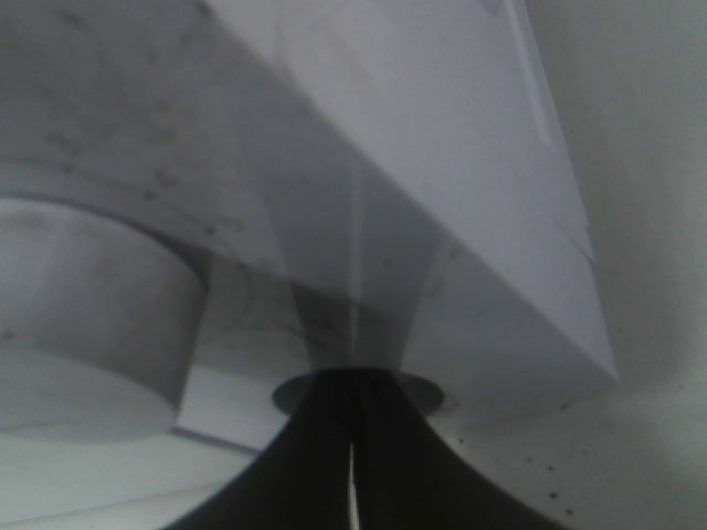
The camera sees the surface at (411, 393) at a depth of 11.2 cm.
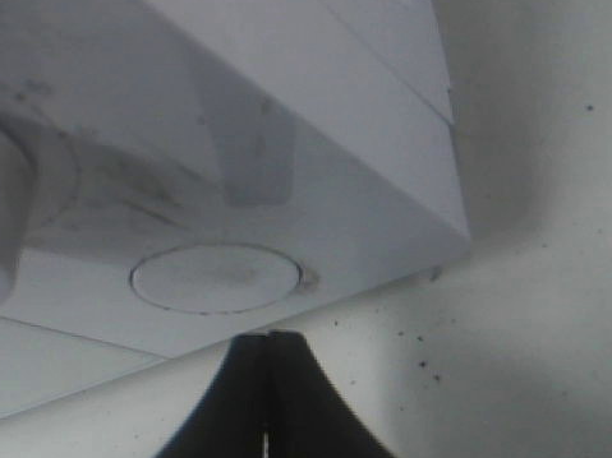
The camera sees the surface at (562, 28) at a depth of 15.6 cm.
